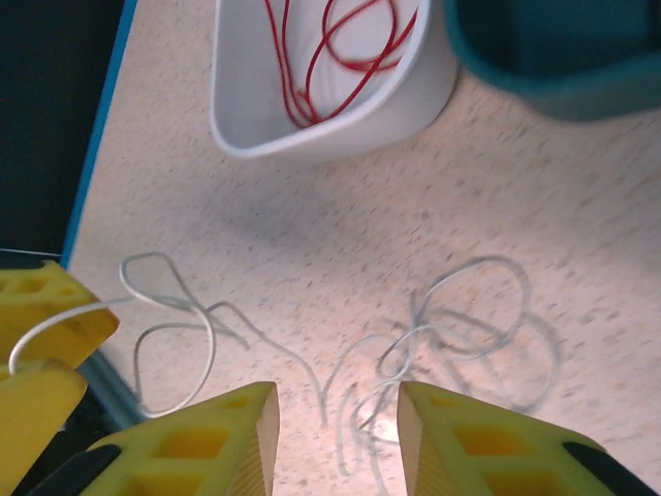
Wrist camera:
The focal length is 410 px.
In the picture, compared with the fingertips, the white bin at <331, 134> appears higher.
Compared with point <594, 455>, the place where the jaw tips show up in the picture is higher.
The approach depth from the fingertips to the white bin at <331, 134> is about 5.9 in.
